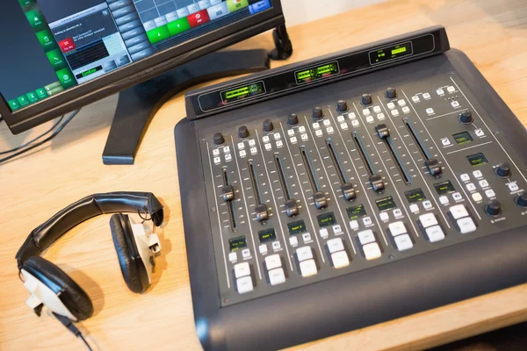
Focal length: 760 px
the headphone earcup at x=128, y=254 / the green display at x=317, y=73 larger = the headphone earcup
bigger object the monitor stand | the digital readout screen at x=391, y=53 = the monitor stand
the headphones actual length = 19.6 cm
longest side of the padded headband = 19.7 cm
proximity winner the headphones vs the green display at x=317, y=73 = the headphones
